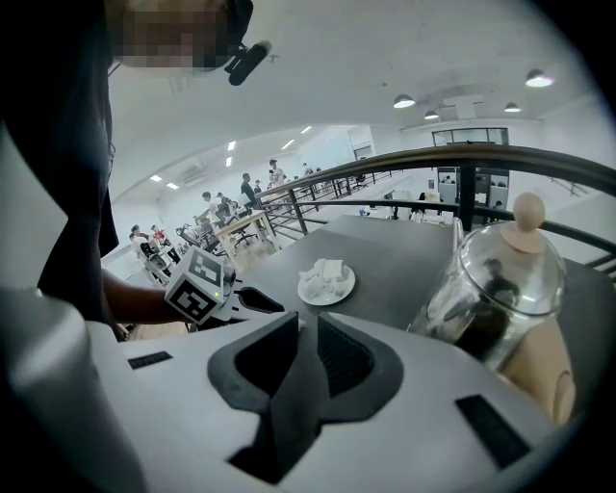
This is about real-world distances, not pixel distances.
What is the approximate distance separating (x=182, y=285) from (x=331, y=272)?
319 mm

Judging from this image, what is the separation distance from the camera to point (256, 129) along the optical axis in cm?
259.5

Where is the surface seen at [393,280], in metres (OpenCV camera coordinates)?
(0.202, 0.086, 0.314)

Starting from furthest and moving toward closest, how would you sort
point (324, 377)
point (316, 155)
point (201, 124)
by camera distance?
1. point (316, 155)
2. point (201, 124)
3. point (324, 377)

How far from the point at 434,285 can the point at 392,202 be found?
53.6 cm

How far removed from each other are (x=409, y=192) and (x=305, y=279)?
6603 millimetres

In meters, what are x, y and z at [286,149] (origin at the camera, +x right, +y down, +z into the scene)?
(-0.817, -3.518, 4.824)

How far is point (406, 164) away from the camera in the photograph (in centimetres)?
48.4

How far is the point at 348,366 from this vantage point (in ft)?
0.226

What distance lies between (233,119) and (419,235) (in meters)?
3.458

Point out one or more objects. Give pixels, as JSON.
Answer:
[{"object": "pale knob", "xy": [528, 213]}]

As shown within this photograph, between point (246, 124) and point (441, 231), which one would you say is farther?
point (246, 124)

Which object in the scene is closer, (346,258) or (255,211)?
(346,258)

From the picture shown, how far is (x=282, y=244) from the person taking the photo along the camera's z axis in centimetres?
254.9

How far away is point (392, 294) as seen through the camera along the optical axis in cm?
28.4

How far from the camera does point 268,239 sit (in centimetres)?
316.8

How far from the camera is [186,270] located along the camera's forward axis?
149 mm

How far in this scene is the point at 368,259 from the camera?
1.352ft
